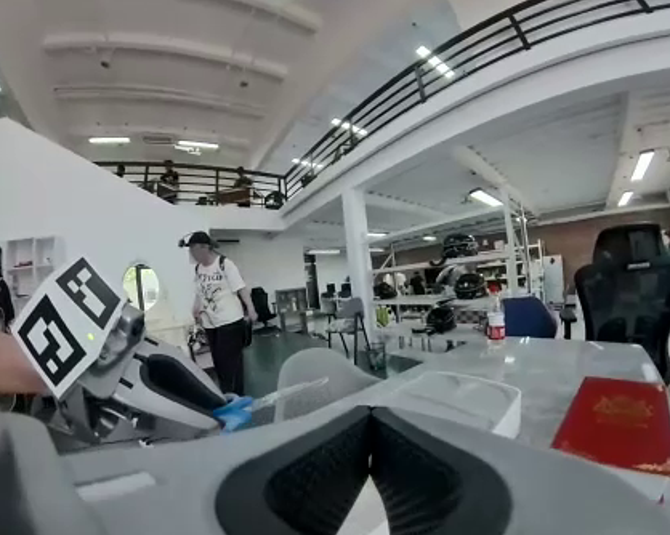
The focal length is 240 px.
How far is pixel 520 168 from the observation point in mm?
3029

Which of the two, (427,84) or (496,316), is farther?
(427,84)

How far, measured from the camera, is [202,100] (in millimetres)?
5275

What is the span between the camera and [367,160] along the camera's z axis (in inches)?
121.02

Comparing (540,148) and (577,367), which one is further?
(540,148)

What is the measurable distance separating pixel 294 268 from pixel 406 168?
3.779 m

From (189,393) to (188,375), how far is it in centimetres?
1.9

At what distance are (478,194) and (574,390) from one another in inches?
144.80

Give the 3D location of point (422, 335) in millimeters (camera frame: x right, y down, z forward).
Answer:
(965, 759, 2508)

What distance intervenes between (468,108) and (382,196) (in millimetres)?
2452

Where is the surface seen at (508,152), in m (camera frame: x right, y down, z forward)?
(2.303, -1.643, 2.666)

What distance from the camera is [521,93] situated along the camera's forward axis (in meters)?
1.455

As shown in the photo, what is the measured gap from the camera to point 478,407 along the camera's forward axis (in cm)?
28.9

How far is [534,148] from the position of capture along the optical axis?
2427mm

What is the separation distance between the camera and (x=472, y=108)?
1852 millimetres

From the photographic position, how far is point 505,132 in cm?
215.5

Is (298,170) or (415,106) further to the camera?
(298,170)
